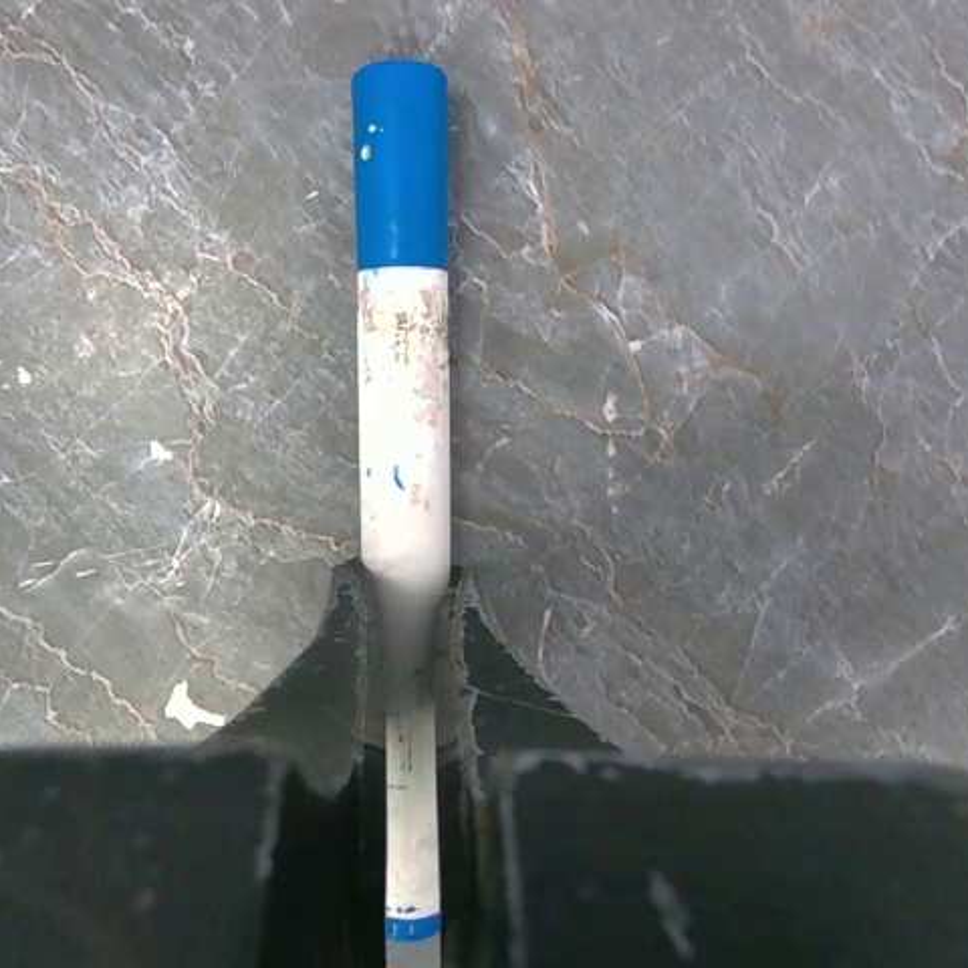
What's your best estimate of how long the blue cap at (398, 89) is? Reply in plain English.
around 1.2 in

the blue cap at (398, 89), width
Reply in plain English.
Just about 0.6 in.

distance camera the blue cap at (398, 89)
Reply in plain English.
Around 5.1 in.

